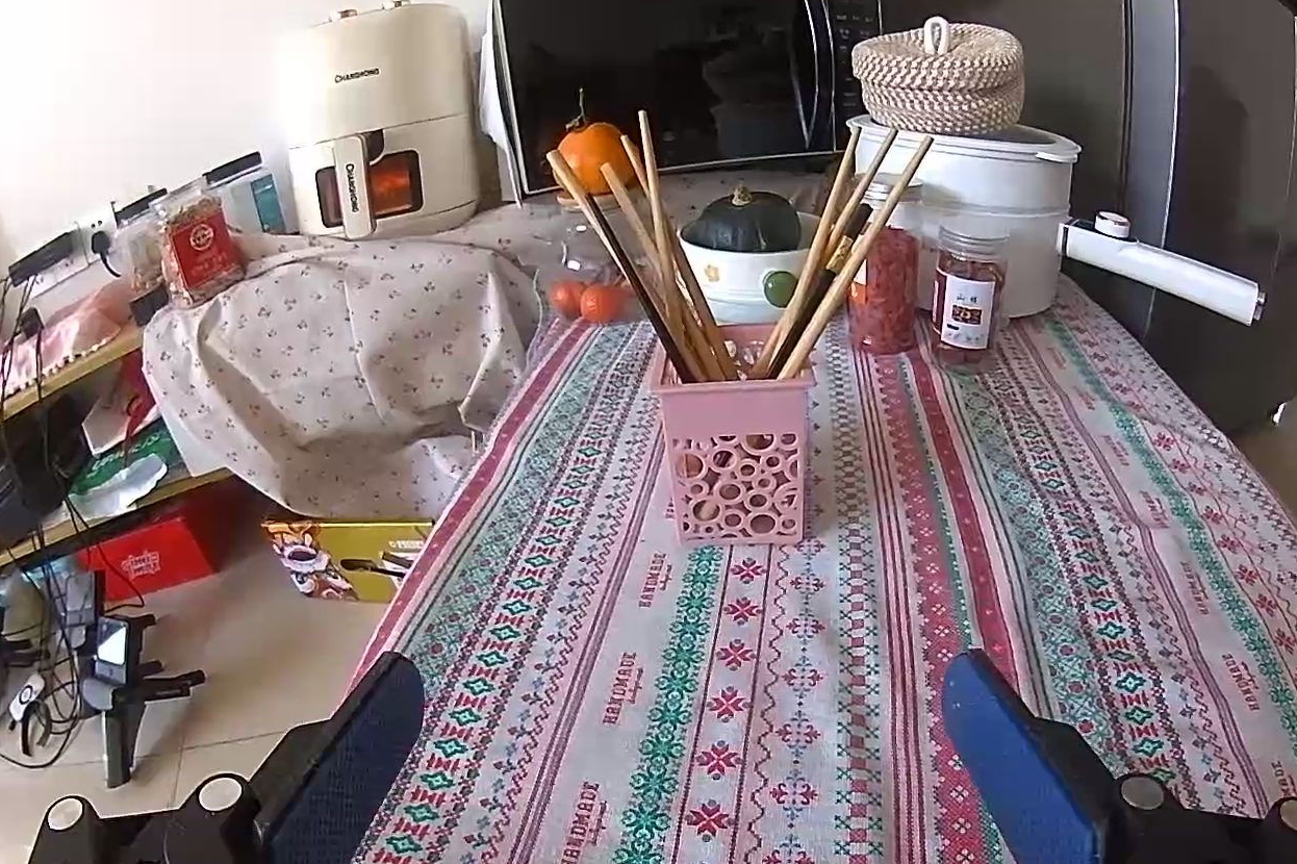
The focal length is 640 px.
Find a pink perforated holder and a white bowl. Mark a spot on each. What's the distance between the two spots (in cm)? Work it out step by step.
Pink perforated holder: pixel (736, 443), depth ~ 32.5 cm
White bowl: pixel (739, 287), depth ~ 55.6 cm
Gap across the image ~ 15.6 cm
Depth gap = 55.6 - 32.5 = 23.1 cm
Total distance = sqrt(gap across the image**2 + depth gap**2) = sqrt(15.6**2 + 23.1**2) = 27.9 cm
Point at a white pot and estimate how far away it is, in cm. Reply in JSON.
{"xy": [989, 209], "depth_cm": 49.0}
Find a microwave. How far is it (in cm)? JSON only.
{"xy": [677, 74], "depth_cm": 62.1}
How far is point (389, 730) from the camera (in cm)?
9.2
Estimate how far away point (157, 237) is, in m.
0.553
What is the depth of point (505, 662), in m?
0.306
